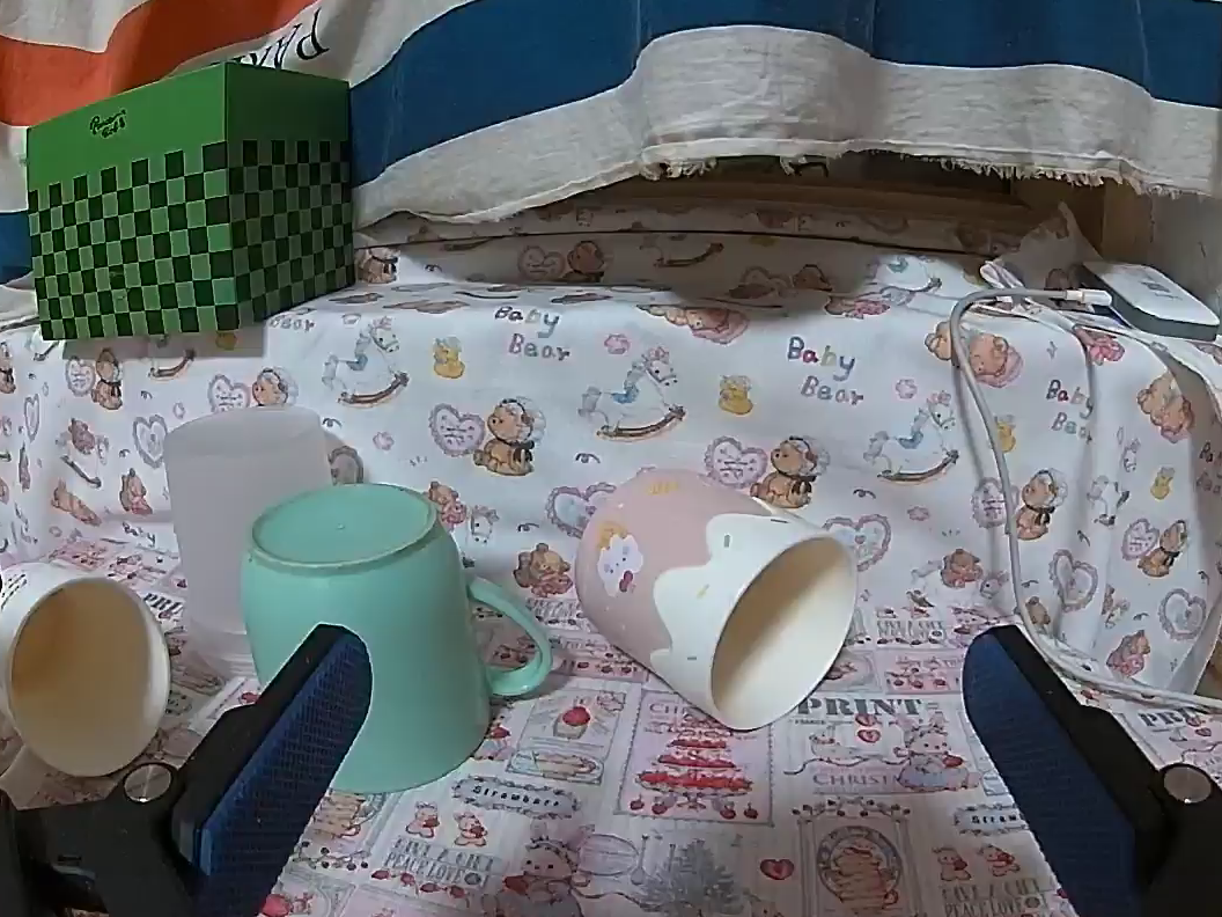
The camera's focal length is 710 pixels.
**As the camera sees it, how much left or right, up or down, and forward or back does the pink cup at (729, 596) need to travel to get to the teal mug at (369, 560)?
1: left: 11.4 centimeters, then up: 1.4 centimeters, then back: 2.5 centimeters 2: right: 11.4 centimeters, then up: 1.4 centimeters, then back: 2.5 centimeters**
1

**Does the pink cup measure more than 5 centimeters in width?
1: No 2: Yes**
2

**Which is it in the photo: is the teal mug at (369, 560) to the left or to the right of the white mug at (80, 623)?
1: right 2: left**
1

